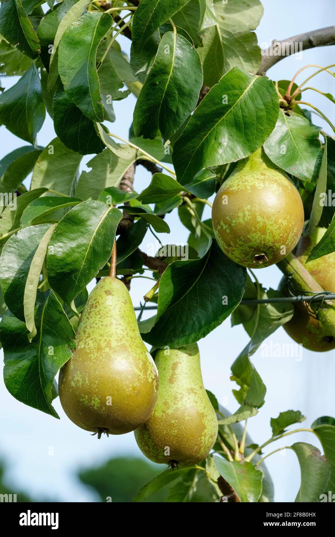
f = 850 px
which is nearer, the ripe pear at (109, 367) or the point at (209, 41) The ripe pear at (109, 367)
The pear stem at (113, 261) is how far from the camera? 22.9 inches
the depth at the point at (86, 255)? 21.0 inches
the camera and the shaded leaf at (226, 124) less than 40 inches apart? Yep
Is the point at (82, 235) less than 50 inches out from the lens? Yep
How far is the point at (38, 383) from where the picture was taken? 21.0 inches
